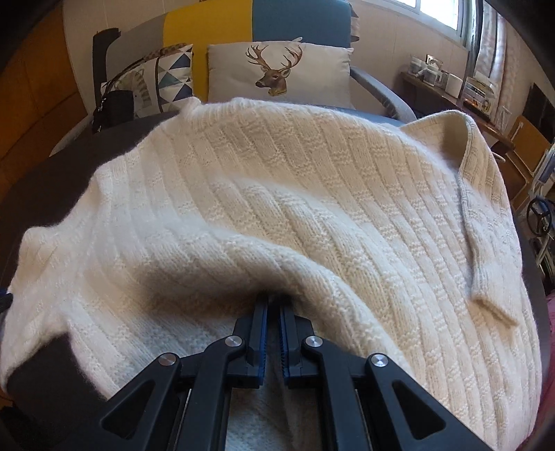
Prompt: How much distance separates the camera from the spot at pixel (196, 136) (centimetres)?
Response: 20.4

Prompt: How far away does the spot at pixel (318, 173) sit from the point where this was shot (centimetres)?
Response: 18.0

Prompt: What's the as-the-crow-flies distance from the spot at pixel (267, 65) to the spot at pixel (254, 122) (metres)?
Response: 0.548

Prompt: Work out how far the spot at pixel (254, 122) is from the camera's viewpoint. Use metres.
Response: 0.192

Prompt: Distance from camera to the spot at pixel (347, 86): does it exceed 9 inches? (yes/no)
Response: yes

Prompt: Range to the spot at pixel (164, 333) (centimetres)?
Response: 11.6

